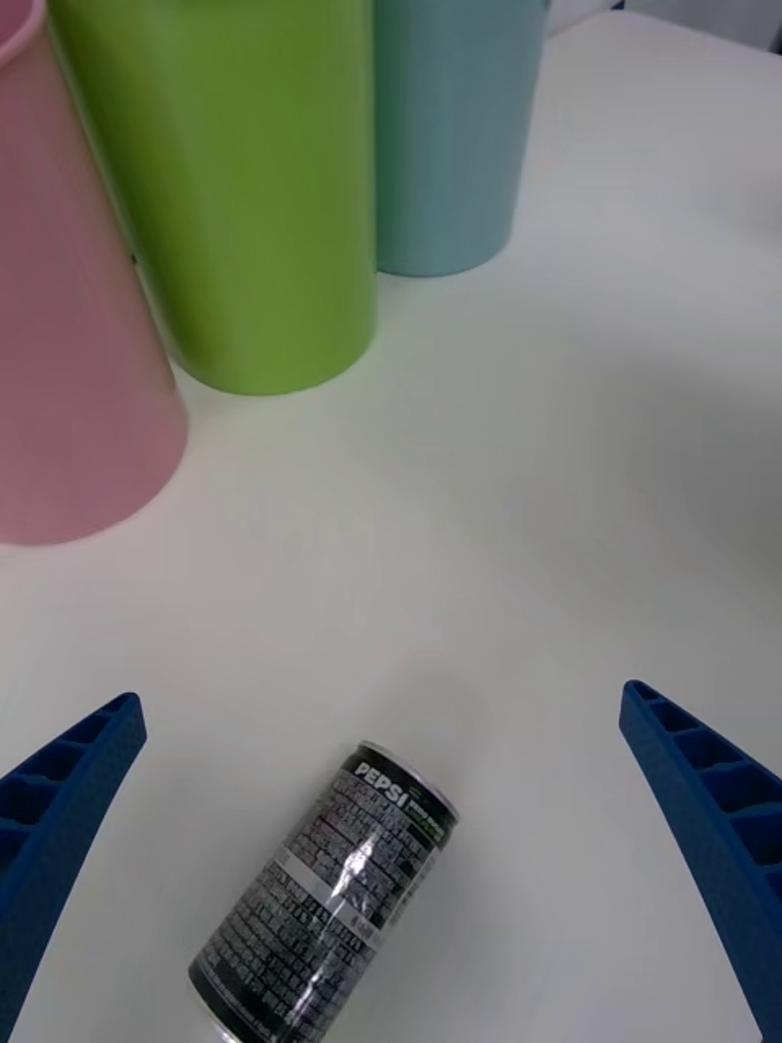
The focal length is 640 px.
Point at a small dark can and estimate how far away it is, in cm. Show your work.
Position in the image: (323, 895)
Edges: (264, 866), (379, 950)
Size in the image = sqrt((379 - 264)^2 + (950 - 866)^2) = 142 px
Real size: about 5.1 cm
Distance = focal length * real size / size in the image = 640 * 5.1 / 142 = 23.0 cm
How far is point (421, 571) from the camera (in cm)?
35.0
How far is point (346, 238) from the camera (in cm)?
36.5
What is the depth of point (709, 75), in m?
0.671
